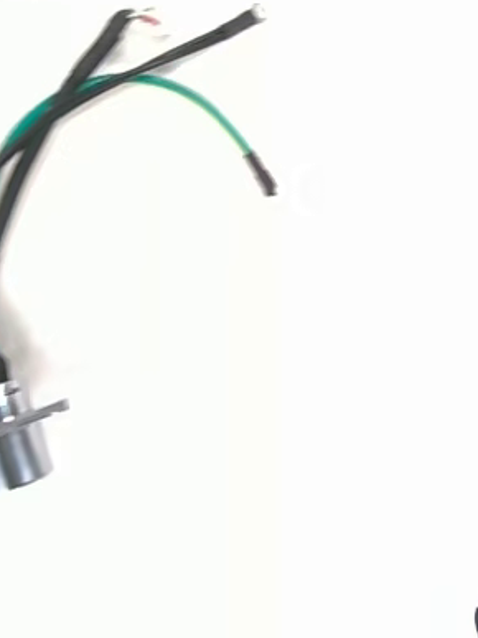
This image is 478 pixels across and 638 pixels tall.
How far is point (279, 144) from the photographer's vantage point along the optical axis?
23.5 cm

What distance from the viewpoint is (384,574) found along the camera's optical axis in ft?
1.044

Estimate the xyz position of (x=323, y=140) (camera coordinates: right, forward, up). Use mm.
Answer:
(33, 244, 69)

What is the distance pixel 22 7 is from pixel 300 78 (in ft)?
0.328

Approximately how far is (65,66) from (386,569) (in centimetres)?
26.4

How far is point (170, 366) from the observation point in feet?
0.770

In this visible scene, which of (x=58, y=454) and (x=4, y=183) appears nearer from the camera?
(x=4, y=183)

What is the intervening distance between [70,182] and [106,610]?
0.157 m

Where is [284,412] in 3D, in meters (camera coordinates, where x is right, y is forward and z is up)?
(0.018, 0.265, -0.037)

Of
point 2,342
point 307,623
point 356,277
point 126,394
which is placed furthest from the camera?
point 307,623

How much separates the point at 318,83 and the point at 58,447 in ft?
0.527

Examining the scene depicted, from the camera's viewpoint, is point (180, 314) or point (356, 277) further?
point (356, 277)

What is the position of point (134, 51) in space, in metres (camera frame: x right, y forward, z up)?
(-0.034, 0.201, 0.086)

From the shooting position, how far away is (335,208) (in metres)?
0.254

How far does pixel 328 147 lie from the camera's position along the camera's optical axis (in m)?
0.245

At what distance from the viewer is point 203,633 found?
27.1cm

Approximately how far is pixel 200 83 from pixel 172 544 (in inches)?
6.73

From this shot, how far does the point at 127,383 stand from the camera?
228 millimetres

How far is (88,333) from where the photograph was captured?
0.711 ft

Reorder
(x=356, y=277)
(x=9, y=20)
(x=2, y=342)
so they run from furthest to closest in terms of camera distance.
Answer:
1. (x=356, y=277)
2. (x=2, y=342)
3. (x=9, y=20)

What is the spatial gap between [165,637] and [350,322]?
14.4cm

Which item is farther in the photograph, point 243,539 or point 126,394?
point 243,539

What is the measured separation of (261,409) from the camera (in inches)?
10.21
